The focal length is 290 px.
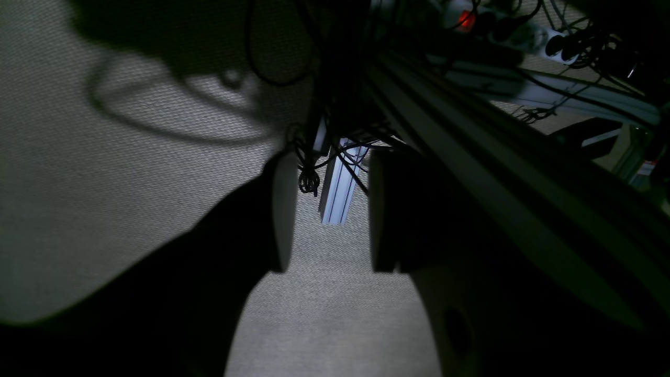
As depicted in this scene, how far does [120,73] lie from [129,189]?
0.275m

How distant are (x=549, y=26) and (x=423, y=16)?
0.769 feet

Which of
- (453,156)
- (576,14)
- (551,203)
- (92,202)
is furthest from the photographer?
(92,202)

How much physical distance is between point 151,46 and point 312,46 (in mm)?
294

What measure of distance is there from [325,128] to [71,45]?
0.480m

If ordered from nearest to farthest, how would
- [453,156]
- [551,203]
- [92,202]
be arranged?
[551,203] → [453,156] → [92,202]

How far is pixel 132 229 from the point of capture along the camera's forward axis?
74.5 centimetres

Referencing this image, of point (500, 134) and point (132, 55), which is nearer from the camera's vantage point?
point (500, 134)

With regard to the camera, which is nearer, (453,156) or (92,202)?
(453,156)

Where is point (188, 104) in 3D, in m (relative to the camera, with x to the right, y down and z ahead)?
(-0.310, -0.176, 0.577)

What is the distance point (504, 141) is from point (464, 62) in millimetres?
419

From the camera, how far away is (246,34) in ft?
1.687

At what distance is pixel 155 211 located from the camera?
2.355 ft

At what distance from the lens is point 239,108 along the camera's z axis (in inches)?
23.15

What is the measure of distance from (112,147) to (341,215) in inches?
20.65

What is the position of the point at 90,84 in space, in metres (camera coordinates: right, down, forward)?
(-0.482, -0.208, 0.541)

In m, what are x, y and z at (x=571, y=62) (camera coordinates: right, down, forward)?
(0.434, -0.244, 0.529)

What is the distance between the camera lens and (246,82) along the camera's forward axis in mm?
561

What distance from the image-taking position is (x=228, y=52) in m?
0.528

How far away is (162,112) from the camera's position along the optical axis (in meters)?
0.582

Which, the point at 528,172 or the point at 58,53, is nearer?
the point at 528,172

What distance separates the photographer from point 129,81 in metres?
0.545

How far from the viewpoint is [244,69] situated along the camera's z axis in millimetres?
548
